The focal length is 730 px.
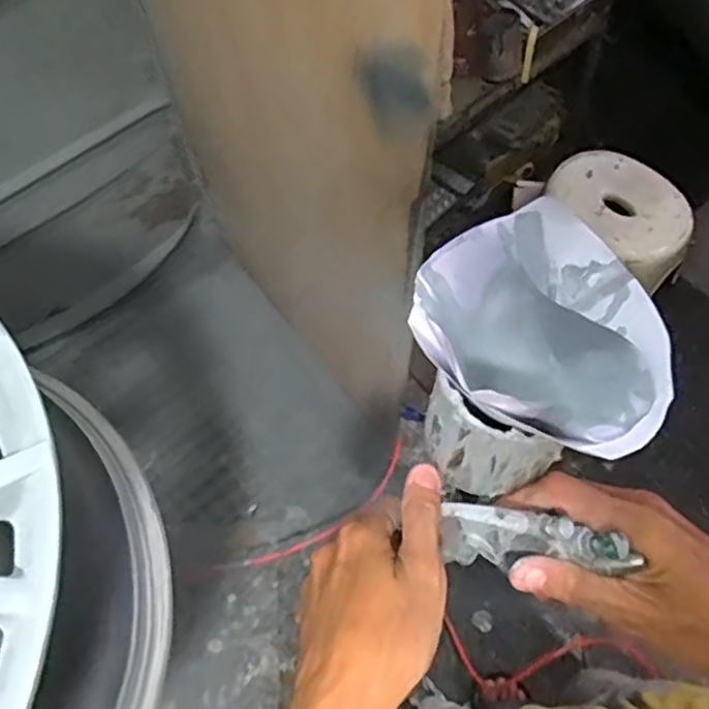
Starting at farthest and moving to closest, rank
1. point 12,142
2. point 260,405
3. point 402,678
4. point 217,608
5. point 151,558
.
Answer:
point 260,405, point 217,608, point 12,142, point 151,558, point 402,678

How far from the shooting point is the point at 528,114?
1605 millimetres

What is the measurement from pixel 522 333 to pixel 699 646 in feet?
0.58

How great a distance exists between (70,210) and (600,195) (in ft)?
3.37

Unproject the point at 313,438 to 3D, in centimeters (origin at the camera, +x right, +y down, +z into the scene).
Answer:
(-8.9, 18.4, 158.3)

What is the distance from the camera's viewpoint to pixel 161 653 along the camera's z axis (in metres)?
0.59

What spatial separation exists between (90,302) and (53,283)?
3.14 inches

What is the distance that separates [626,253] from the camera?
1407mm

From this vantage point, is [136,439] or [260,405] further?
[260,405]

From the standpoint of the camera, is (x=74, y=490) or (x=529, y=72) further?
(x=529, y=72)

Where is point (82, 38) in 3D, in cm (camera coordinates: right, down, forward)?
(-43.1, -50.0, 114.8)

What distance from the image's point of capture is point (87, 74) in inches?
46.84

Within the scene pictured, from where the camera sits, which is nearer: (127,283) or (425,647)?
(425,647)

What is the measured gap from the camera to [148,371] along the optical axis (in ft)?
4.85

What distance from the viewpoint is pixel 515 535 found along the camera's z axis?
379 millimetres

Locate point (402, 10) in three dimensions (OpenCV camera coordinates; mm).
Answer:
(36, -256, 540)

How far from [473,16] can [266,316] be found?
75.7 centimetres

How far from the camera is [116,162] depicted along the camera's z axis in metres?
1.32

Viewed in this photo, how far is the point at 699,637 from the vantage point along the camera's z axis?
354 millimetres

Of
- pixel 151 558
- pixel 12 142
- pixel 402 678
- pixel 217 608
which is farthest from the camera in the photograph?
pixel 217 608

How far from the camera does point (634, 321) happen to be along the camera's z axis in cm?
35.1

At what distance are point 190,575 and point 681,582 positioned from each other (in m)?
1.14

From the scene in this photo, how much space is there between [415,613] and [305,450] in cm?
122.4
